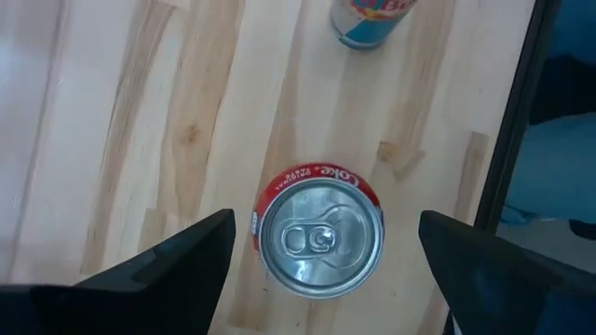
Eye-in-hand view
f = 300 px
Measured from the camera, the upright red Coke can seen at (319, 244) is 13 cm away.
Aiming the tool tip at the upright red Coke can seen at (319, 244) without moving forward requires 0 cm left and 2 cm down.
